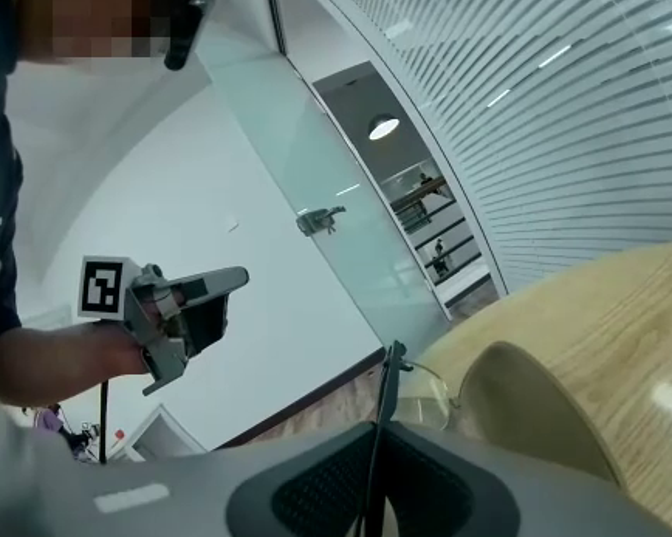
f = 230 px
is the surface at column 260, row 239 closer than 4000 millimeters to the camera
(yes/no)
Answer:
yes
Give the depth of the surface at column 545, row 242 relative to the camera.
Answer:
Around 41.8 centimeters.
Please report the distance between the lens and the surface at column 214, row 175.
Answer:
Approximately 162.6 centimeters.
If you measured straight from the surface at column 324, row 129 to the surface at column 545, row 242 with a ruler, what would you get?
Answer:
They're about 145.3 centimeters apart.
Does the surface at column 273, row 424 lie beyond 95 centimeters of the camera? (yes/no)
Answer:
yes
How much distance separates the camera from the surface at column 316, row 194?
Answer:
97.1 centimeters, roughly.
